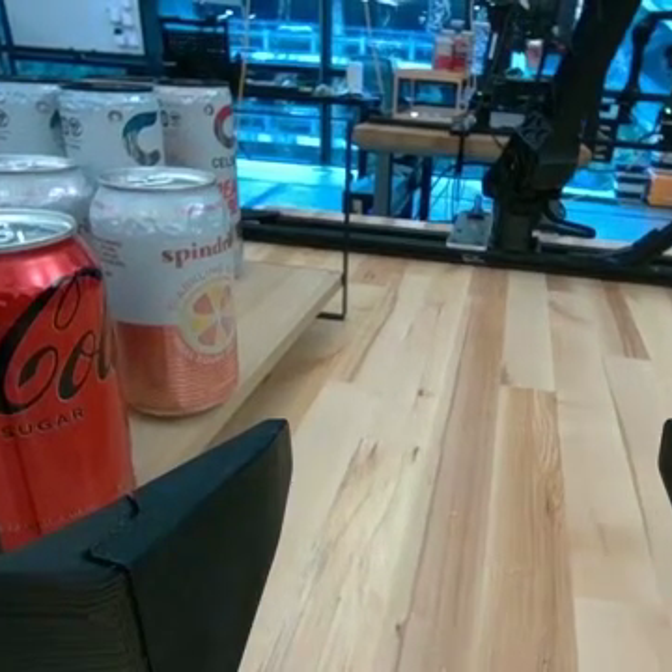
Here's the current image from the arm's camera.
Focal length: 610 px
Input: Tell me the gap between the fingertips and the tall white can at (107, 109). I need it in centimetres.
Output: 35.8cm
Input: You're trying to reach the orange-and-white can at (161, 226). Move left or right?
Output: left
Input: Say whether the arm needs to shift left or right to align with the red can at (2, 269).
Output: left
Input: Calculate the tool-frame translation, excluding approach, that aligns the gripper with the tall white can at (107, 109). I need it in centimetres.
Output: 20.0cm left, then 6.4cm up
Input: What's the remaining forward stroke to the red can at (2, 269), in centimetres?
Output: 9.2cm
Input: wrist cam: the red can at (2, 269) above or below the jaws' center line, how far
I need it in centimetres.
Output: 1.2cm up
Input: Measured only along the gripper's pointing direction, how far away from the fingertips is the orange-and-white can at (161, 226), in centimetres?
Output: 18.4cm
